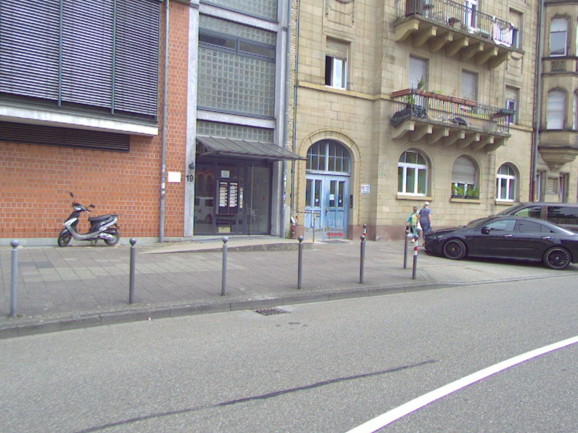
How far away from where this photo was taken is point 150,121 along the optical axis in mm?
12768

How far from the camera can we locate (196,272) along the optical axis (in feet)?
29.0

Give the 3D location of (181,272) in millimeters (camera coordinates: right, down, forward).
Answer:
(-2126, 1068, 8814)

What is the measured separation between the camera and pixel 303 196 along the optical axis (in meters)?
16.8

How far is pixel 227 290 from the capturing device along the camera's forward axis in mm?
7554

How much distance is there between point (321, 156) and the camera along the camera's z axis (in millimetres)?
19536

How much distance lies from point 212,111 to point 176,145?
1.83 metres

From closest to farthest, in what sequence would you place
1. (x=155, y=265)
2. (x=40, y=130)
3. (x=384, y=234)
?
(x=155, y=265)
(x=40, y=130)
(x=384, y=234)

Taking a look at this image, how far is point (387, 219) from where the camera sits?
18380mm

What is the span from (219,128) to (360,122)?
5925 mm

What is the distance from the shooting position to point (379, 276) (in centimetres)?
980

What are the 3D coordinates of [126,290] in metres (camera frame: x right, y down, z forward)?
(-2.50, 1.09, 6.80)

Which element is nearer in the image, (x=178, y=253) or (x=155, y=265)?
(x=155, y=265)

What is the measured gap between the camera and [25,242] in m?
11.1

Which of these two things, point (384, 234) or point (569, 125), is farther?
point (569, 125)

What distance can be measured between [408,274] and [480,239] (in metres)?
5.14

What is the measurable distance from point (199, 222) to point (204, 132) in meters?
3.50

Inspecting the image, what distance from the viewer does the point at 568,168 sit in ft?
88.6

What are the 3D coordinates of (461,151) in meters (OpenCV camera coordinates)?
(7.74, -2.80, 21.09)

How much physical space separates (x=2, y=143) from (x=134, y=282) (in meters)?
6.43

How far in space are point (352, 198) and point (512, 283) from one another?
812cm

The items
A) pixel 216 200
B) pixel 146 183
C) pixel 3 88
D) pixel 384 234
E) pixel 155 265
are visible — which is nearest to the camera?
pixel 155 265
